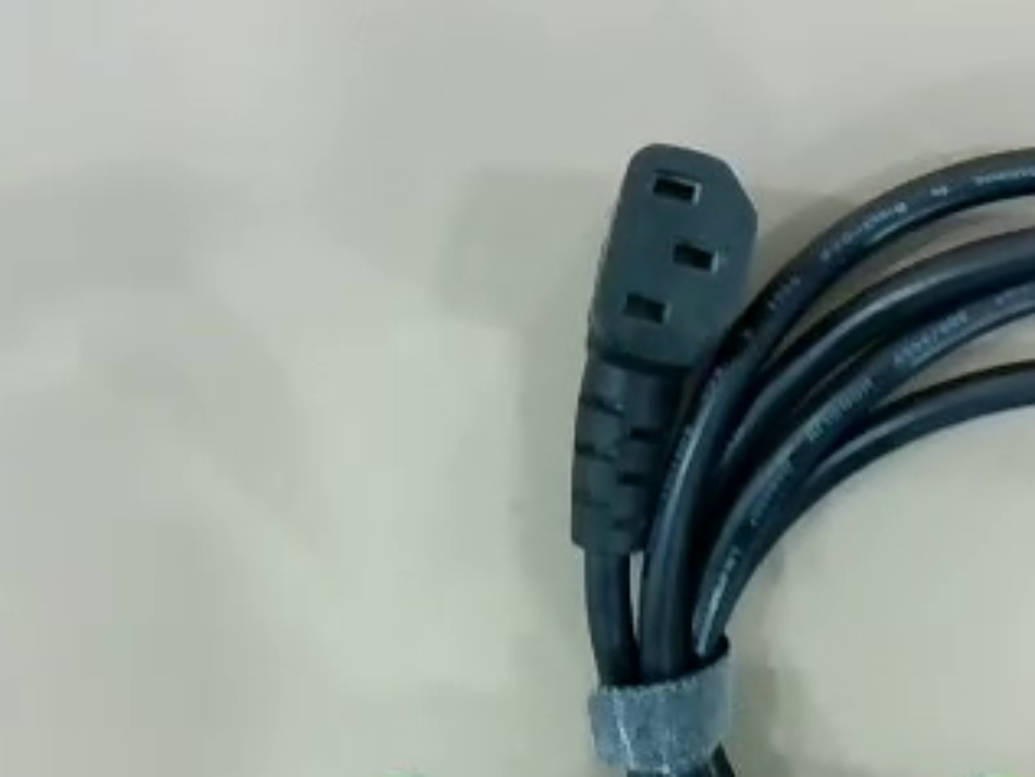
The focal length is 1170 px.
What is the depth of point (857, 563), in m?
0.178
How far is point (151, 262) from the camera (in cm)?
17.4
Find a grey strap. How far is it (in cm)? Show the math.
Position in the image: (664, 729)
Opposite edges: (594, 744), (731, 700)
Size in pixels = √((731 − 594)² + (744 − 700)²) = 144 px
Actual size ≈ 2.1 cm
Distance from the camera = focal length × actual size / size in pixels = 1170 × 2.1 / 144 = 17.1 cm
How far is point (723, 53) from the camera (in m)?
0.155
